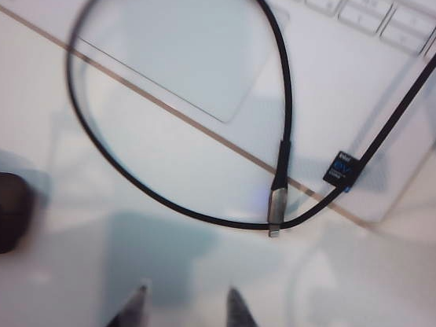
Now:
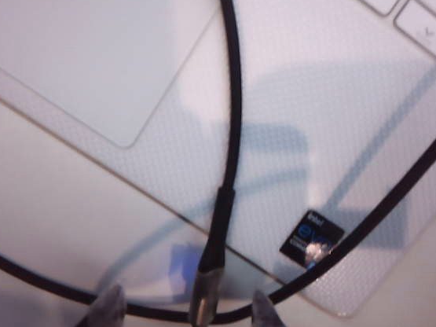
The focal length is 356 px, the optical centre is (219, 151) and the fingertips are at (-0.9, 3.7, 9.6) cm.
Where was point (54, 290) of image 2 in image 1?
[185, 212]
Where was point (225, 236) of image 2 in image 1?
[285, 169]
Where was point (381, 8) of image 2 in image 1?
[371, 29]
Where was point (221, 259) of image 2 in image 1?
[284, 182]
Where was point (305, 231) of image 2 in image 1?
[339, 165]
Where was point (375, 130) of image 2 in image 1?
[377, 99]
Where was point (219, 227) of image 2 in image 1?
[282, 163]
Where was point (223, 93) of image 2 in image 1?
[280, 87]
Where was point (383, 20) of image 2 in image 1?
[373, 37]
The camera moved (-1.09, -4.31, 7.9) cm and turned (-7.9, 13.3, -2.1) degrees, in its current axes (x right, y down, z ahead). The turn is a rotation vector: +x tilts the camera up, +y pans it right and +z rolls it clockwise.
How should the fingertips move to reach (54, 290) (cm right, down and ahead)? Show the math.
Same point in image 1: (185, 212)
Lens distortion: small
Without the rotation = (185, 212) rotated by (7.9, -13.3, 2.1) degrees = (98, 161)
Parallax in y = 161 − 290 = -129 px
Pixels from centre = 161 − 151 = 10 px
Depth = (focal length × move down − pixels from centre × move ahead) / parallax = (356 × (-4.31) − 10 × 7.9) / (-129) = (-1534.36 − 79) / (-129) = -1613.36 / (-129) = 12.5 cm
Right of the camera = (x − centre x) × depth / focal length = (54 − 219) × 12.5 / 356 = -5.8 cm
Down from the camera = (y − centre y) × depth / focal length = (290 − 151) × 12.5 / 356 = 4.9 cm
Offset = (right, down, depth) − fingertips = (-5.8, 4.9, 12.5) − (-0.9, 3.7, 9.6) = (-4.9, 1.2, 2.9) cm
Between the fingers? no
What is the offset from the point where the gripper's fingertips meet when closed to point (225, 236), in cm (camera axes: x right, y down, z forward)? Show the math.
Same point in image 1: (285, 169)
Lens distortion: small
Without the rotation = (285, 169) rotated by (7.9, -13.3, 2.1) degrees = (202, 121)
Parallax in y = 121 − 236 = -115 px
Pixels from centre = 121 − 151 = -30 px
Depth = (focal length × move down − pixels from centre × move ahead) / parallax = (356 × (-4.31) − (-30) × 7.9) / (-115) = (-1534.36 − (-237)) / (-115) = -1297.36 / (-115) = 11.3 cm
Right of the camera = (x − centre x) × depth / focal length = (225 − 219) × 11.3 / 356 = 0.2 cm
Down from the camera = (y − centre y) × depth / focal length = (236 − 151) × 11.3 / 356 = 2.7 cm
Offset = (right, down, depth) − fingertips = (0.2, 2.7, 11.3) − (-0.9, 3.7, 9.6) = (1.1, -1.0, 1.7) cm
Between the fingers? no
